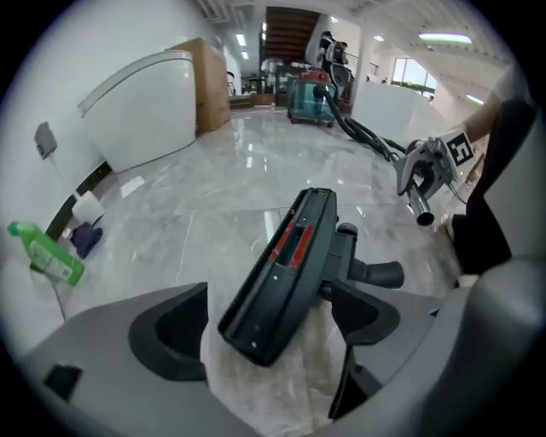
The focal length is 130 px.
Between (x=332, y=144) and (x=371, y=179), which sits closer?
(x=371, y=179)

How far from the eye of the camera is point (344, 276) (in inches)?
4.54

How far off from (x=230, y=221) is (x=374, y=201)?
338 millimetres

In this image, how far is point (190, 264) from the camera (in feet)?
0.581

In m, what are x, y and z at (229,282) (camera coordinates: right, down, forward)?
(-0.058, 0.087, 0.162)

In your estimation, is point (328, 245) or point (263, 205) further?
point (263, 205)

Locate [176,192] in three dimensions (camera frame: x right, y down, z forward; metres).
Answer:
(-0.257, -0.073, 0.296)

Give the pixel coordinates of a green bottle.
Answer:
(47, 253)

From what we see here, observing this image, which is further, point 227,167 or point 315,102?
point 315,102

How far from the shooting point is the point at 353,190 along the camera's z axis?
29.5 cm

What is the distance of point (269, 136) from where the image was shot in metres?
0.588

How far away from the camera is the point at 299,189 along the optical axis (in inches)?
11.42

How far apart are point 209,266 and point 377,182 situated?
488 millimetres

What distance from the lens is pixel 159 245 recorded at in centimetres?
19.6

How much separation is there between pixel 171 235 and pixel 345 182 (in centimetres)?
42.8

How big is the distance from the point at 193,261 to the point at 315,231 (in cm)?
18.6

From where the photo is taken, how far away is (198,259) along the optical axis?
0.182 meters

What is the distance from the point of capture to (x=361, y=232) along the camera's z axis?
0.212 metres
